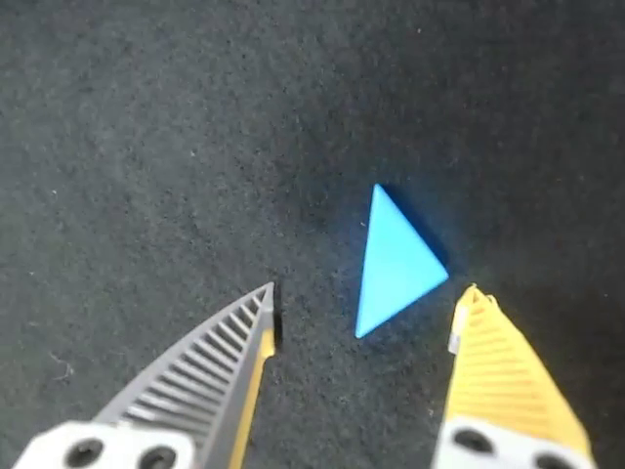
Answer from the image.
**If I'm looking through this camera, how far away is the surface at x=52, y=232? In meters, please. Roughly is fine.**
Its depth is about 0.17m.

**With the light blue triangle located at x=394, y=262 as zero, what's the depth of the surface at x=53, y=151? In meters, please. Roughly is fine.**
0.03m farther.

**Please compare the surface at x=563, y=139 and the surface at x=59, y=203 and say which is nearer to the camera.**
The surface at x=563, y=139 is closest.

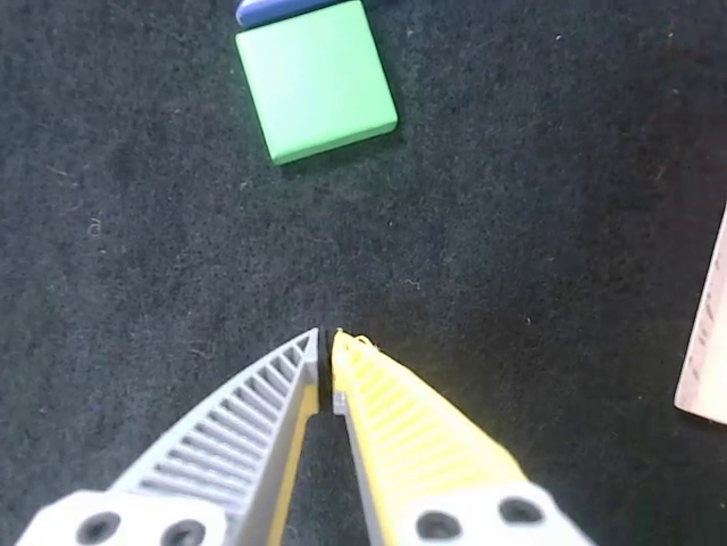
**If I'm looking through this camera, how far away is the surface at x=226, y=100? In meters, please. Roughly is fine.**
Its depth is about 0.16m.

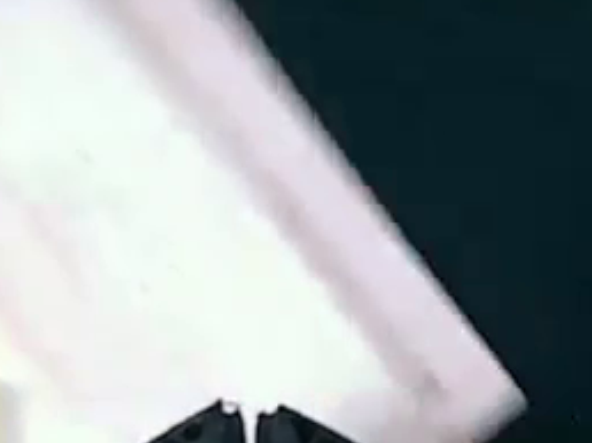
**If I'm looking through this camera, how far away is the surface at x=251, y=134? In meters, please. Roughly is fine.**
Its depth is about 0.16m.

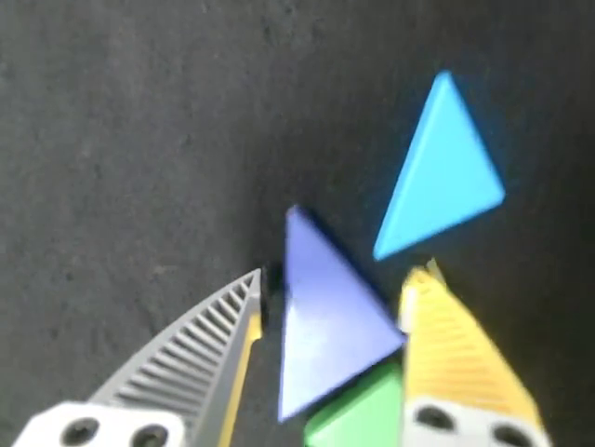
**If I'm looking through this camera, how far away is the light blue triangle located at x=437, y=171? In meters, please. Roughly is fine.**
Its depth is about 0.11m.

